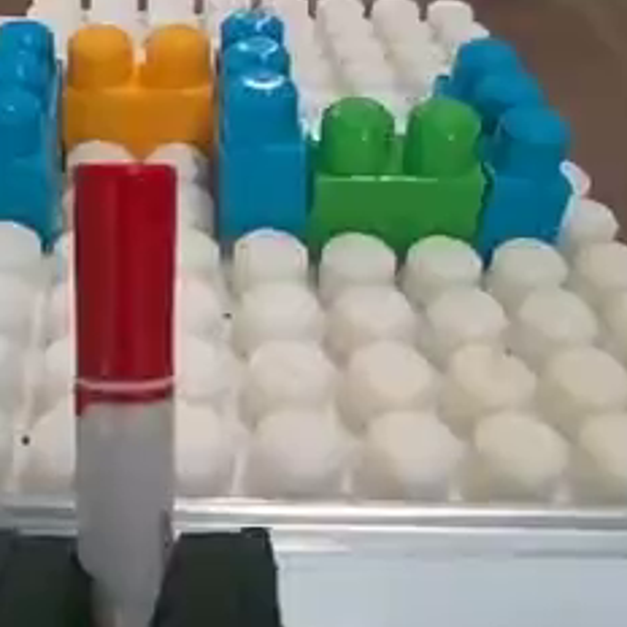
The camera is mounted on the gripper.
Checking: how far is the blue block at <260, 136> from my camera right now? 370 millimeters
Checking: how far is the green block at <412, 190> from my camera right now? 377 millimeters
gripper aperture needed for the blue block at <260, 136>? 32 millimeters
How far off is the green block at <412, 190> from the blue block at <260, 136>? 58 millimeters
